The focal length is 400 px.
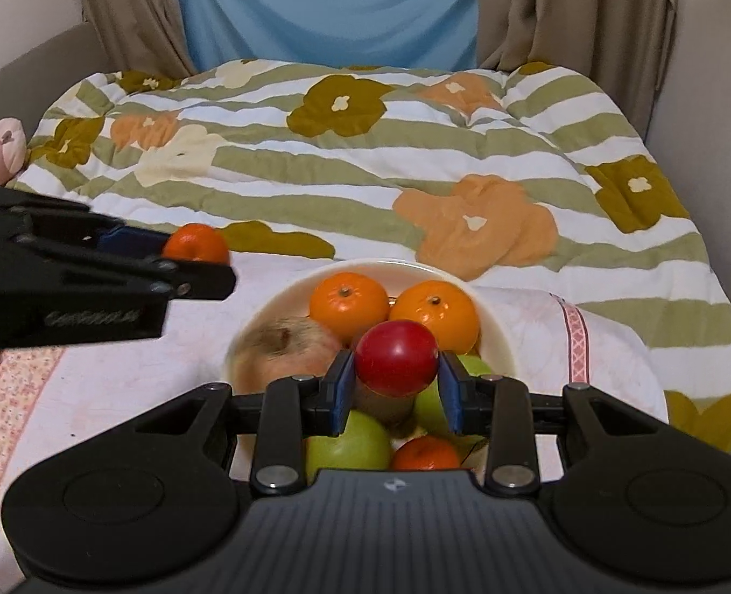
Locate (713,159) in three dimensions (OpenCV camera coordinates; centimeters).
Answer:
(87.7, -33.2, 68.4)

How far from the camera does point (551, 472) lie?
20.8 centimetres

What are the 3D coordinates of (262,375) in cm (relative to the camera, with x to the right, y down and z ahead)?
(-5.9, 4.5, 22.0)

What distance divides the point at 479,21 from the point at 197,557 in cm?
132.7

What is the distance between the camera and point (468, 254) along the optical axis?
60.2cm

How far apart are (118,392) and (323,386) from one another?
0.274m

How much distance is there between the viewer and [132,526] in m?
0.043

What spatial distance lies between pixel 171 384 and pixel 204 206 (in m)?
0.567

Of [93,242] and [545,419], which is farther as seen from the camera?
[93,242]

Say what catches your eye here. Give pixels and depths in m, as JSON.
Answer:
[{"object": "bowl", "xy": [487, 335], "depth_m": 0.273}, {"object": "blurred tan fruit", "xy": [286, 348], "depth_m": 0.231}, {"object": "smooth red plum", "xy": [396, 356], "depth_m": 0.135}]

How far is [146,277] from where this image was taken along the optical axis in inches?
5.29

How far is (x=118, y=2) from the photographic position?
1.026 meters

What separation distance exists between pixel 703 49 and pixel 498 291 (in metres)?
1.043

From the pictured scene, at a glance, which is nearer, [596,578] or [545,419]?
[596,578]

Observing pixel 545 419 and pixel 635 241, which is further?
pixel 635 241

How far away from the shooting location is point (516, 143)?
0.716 meters

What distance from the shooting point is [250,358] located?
231 mm

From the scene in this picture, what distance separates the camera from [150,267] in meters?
0.140
